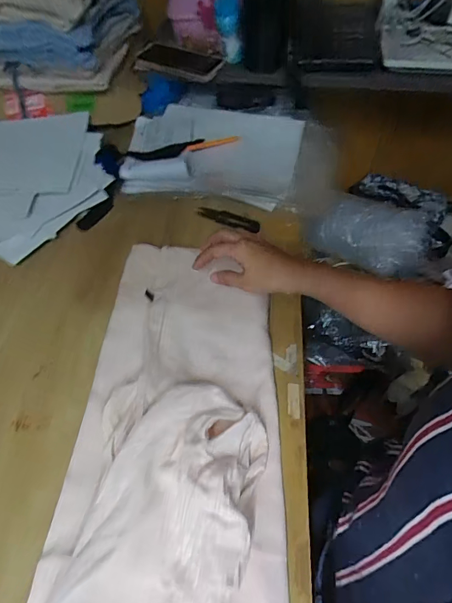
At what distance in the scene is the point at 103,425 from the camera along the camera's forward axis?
373 millimetres

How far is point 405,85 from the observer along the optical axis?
68.7cm

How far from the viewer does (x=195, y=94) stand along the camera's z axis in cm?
75.1

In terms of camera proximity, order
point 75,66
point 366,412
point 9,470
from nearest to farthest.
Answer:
1. point 9,470
2. point 75,66
3. point 366,412

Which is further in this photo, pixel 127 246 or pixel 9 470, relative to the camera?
pixel 127 246

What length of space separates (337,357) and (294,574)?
590mm

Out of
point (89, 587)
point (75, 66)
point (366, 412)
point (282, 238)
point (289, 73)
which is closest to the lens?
point (89, 587)

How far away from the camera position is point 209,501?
0.997ft

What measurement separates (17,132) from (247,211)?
443 millimetres

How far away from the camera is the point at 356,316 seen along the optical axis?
395 millimetres

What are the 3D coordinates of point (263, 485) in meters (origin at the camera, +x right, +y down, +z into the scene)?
(0.033, 0.166, 0.352)

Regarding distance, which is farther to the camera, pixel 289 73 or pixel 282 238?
pixel 289 73

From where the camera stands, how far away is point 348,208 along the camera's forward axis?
810 millimetres

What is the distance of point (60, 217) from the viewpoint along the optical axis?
58.2 centimetres

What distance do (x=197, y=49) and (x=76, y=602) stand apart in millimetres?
849

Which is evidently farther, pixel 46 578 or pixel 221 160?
pixel 221 160

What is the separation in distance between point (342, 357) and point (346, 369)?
3.2cm

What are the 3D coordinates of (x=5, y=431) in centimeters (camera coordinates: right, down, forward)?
(-22.2, 13.1, 39.1)

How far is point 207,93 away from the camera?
74.1 centimetres

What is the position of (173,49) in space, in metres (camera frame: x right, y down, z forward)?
(-0.103, -0.490, 0.758)

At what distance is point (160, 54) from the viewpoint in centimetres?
76.5

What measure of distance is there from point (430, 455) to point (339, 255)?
68.2 centimetres

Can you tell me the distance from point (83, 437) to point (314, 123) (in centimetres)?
61.0
